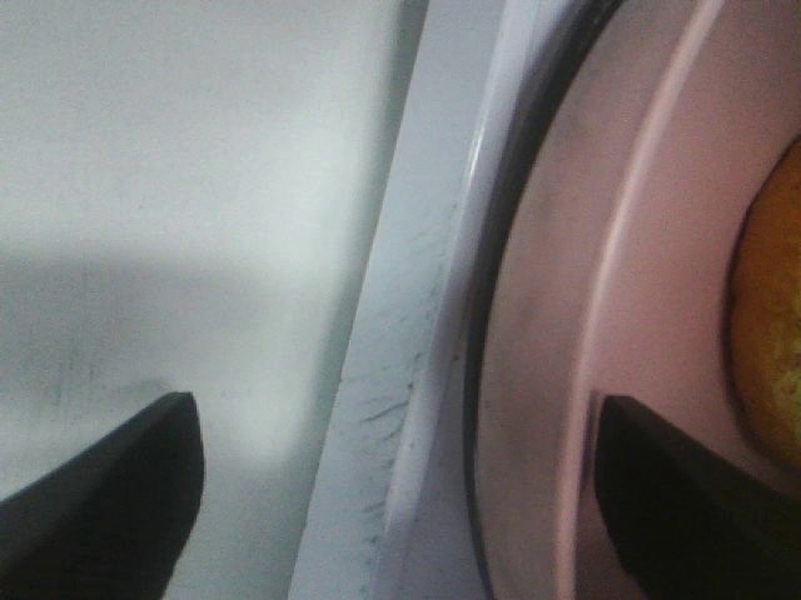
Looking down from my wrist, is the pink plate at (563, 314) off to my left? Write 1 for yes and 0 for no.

0

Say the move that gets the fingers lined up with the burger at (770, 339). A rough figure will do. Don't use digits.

Right by eighty-six millimetres / up by seven millimetres

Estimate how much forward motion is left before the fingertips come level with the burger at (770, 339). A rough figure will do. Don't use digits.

Twenty-seven millimetres

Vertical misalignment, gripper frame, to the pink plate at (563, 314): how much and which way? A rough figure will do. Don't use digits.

Up by thirty-seven millimetres

